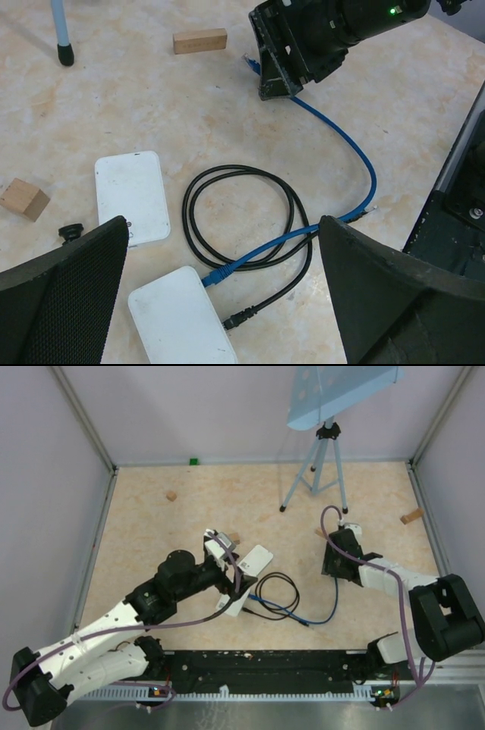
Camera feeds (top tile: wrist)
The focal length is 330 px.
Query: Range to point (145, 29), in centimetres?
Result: It's about 47.0 centimetres away.
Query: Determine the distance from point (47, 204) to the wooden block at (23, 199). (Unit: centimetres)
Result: Just about 3.2 centimetres.
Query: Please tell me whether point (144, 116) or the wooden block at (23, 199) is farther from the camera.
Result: Point (144, 116) is further away.
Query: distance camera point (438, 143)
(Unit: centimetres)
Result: That's 46.0 centimetres.
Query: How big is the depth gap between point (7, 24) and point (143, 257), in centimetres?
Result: by 10.3 centimetres
